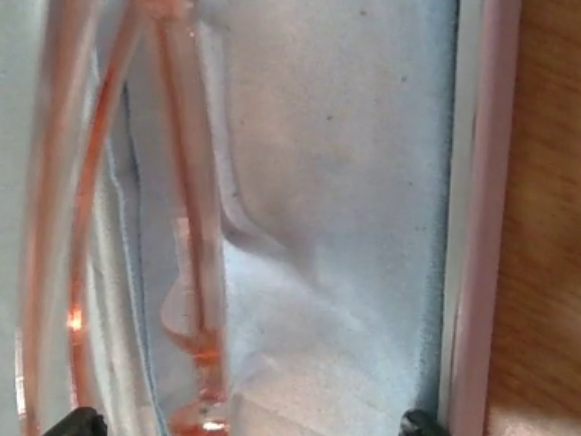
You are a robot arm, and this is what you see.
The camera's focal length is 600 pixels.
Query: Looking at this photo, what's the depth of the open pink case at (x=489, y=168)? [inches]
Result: 3.4
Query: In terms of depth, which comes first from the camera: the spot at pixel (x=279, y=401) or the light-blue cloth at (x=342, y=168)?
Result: light-blue cloth at (x=342, y=168)
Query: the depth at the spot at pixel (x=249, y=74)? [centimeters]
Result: 10.4
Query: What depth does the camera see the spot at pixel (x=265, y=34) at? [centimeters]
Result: 10.0
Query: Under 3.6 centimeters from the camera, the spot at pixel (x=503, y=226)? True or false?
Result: false
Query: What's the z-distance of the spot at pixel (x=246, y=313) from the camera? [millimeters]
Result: 120
